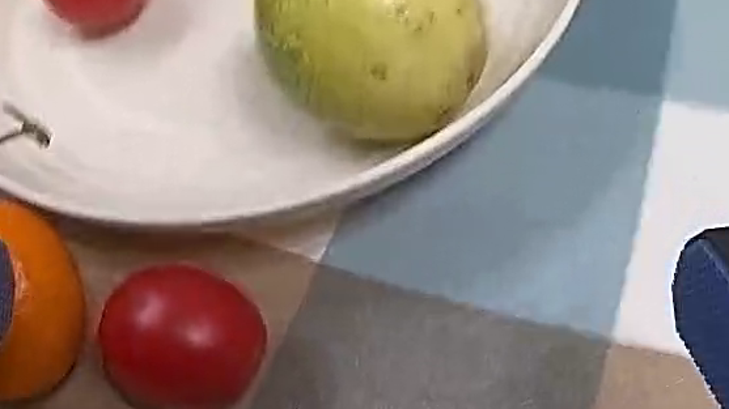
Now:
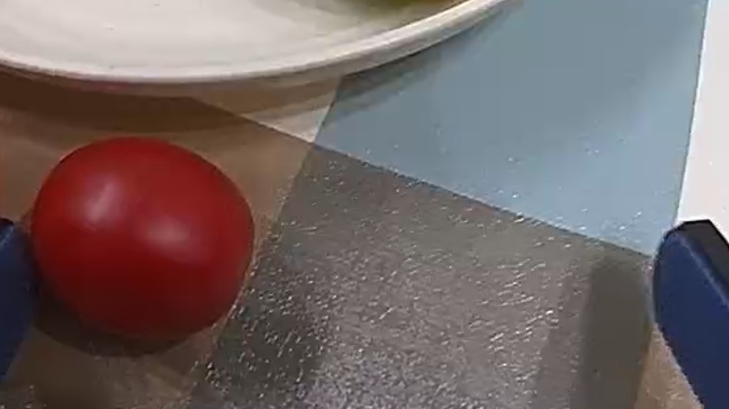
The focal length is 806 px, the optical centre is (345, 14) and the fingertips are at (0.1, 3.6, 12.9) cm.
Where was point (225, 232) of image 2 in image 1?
[242, 331]
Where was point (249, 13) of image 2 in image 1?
[264, 162]
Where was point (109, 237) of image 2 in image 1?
[154, 338]
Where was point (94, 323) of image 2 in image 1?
[145, 403]
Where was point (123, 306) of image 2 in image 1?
[166, 390]
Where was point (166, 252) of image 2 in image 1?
[197, 348]
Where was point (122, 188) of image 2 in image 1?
[162, 301]
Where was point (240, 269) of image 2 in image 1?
[256, 360]
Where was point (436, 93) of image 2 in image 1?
[416, 214]
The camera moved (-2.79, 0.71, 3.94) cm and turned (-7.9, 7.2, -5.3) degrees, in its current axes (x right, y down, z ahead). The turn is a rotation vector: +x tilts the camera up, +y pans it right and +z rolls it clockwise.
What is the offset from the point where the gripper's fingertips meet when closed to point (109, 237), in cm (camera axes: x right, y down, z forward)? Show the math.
Same point in image 1: (154, 338)
Lens distortion: too large to triangulate
Estimated depth ≈ 11.0 cm
Right of the camera ≈ -3.4 cm
Down from the camera ≈ 3.2 cm
From the fingertips = (right, down, depth) - fingertips = (-3.4, 3.2, 11.0) - (0.1, 3.6, 12.9) = (-3.5, -0.4, -1.9) cm
Between the fingers? maybe
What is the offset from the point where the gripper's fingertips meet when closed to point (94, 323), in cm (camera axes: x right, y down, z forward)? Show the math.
Same point in image 1: (145, 403)
Lens distortion: too large to triangulate
Estimated depth ≈ 11.4 cm
Right of the camera ≈ -3.9 cm
Down from the camera ≈ 4.8 cm
From the fingertips = (right, down, depth) - fingertips = (-3.9, 4.8, 11.4) - (0.1, 3.6, 12.9) = (-4.0, 1.2, -1.5) cm
Between the fingers? maybe
